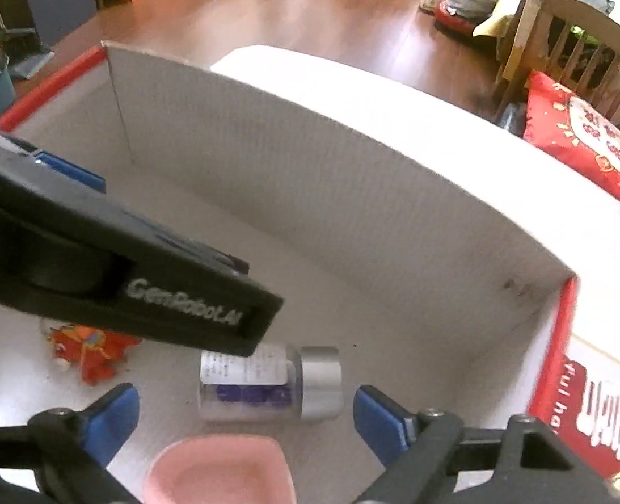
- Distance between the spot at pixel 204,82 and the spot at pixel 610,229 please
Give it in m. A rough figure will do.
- 0.37 m.
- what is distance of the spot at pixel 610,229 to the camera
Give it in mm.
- 331 mm.
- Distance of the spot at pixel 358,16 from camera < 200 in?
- Yes.
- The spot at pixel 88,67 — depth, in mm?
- 202 mm.
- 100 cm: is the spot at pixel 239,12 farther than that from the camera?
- Yes.
